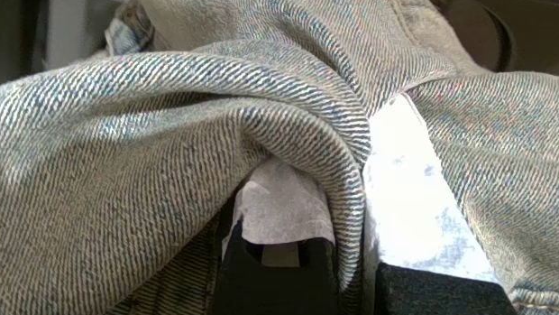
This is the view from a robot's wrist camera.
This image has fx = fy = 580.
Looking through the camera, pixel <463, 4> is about 63.5 cm away.
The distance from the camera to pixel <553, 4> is 63.4 cm.
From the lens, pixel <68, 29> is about 67.2 cm away.
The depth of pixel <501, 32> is 70.3 cm.
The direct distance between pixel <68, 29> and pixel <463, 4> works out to 45.0 cm.
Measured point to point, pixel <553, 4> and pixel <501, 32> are 7.8 cm apart.
